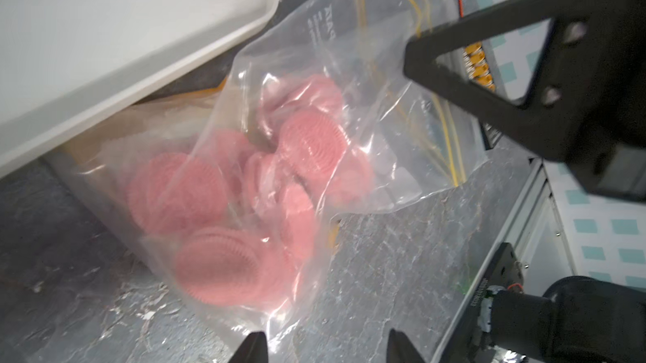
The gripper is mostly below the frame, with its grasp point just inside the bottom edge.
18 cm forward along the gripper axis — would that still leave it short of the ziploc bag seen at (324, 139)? No
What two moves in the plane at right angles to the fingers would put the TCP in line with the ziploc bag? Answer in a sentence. To aim the arm at the ziploc bag, jog it 0.0 cm right and 4.0 cm up.
